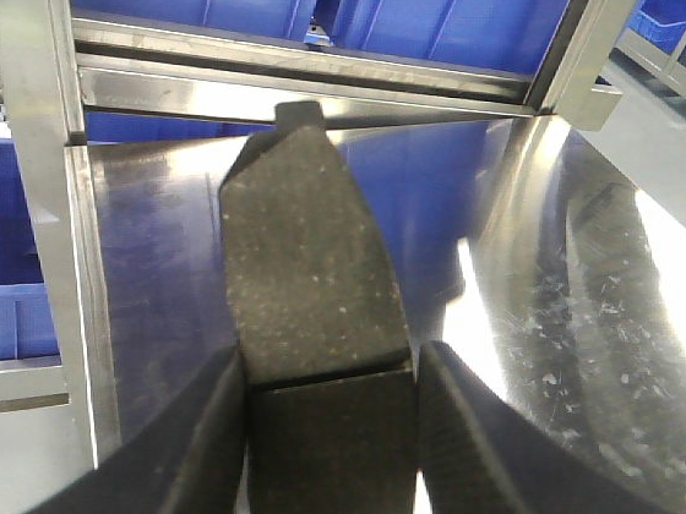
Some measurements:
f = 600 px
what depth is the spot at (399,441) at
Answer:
12 cm
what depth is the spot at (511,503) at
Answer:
7 cm
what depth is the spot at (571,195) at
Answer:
67 cm
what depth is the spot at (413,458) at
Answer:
12 cm
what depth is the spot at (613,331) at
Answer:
53 cm
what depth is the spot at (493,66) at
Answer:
84 cm
